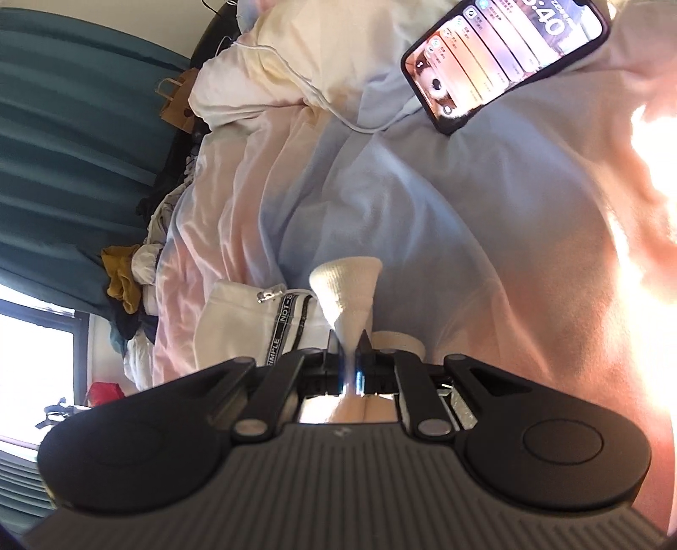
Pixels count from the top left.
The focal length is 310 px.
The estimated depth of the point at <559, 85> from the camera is 12.9 cm.
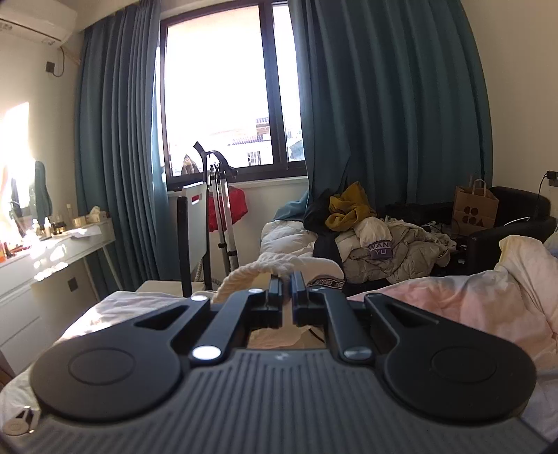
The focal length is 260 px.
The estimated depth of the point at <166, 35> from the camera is 162.0 cm.
